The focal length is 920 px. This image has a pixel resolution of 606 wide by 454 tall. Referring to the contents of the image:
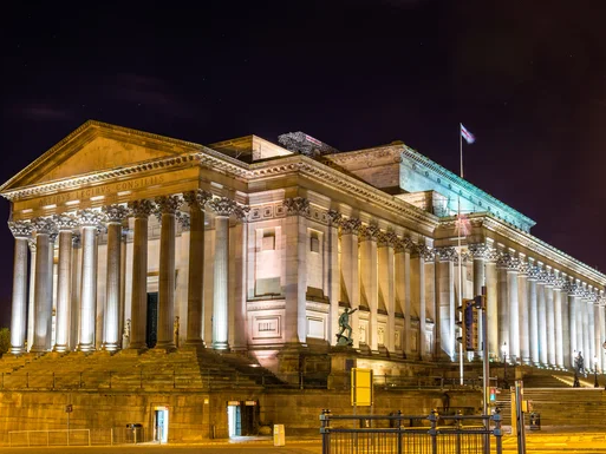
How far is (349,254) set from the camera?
2535 inches

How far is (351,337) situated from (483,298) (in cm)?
2799

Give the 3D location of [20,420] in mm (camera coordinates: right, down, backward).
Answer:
(-15763, 10817, -51439)

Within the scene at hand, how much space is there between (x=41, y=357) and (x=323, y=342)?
18737 millimetres

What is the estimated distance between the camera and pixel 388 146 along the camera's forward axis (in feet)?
253

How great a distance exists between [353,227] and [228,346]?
13415 millimetres

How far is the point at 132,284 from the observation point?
56.9m

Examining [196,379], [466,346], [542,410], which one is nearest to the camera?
[466,346]

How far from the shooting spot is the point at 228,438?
44.8 m

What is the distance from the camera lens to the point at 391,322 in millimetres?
68200

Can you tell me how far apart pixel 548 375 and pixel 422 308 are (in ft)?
45.0

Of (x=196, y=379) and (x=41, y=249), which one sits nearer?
(x=196, y=379)

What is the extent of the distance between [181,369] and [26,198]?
72.4 ft

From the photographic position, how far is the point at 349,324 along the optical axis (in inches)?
2383

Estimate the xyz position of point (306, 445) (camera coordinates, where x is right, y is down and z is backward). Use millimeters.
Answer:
(148, 9105, -38407)

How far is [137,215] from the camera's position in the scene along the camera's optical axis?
57.9 metres

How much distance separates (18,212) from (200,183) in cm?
1748

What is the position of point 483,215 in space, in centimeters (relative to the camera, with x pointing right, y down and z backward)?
(1480, -97, -7553)

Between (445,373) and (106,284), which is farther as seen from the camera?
(445,373)

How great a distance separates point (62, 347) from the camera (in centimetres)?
6263

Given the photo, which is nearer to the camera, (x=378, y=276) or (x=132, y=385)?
(x=132, y=385)

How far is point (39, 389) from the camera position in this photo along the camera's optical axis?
2019 inches

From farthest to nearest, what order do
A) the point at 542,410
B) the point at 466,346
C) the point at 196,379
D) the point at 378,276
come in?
the point at 378,276 > the point at 542,410 > the point at 196,379 > the point at 466,346
